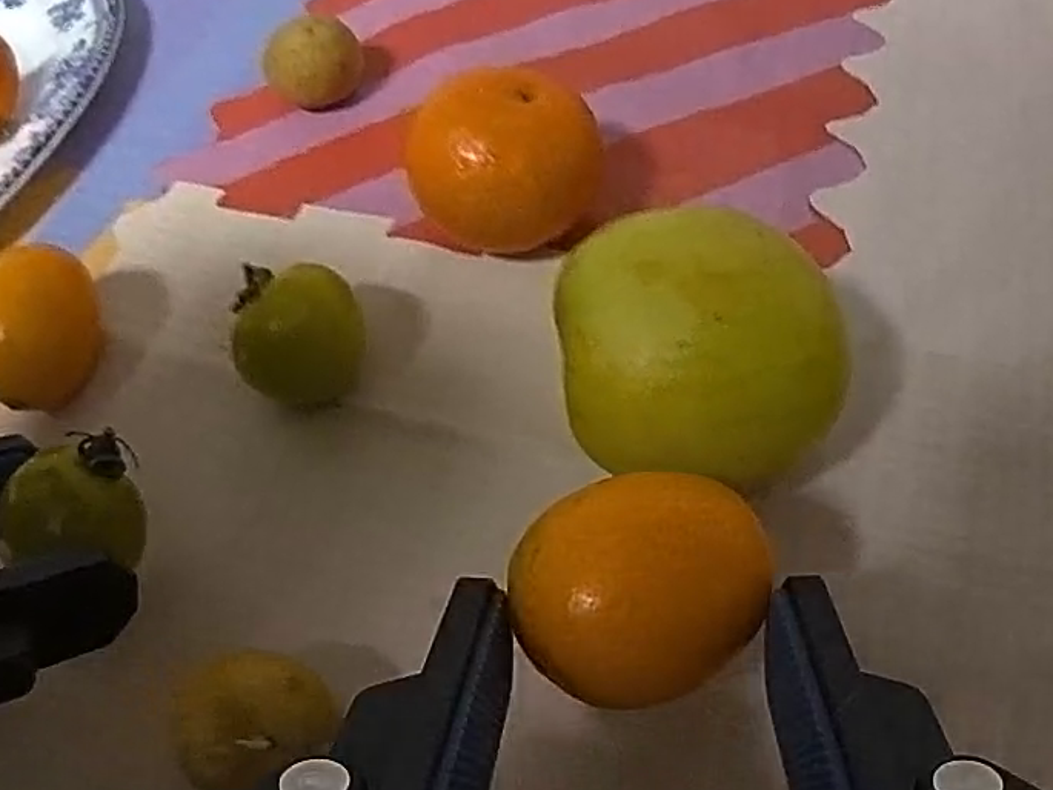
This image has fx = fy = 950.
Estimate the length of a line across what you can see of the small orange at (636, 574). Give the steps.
Actual span ≈ 3.0 cm
Edges: (591, 483), (694, 690)
Apparent span = sqrt((694 - 591)^2 + (690 - 483)^2) = 231 px
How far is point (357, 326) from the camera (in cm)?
17.8
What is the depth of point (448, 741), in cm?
8.7
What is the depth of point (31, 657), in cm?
11.2
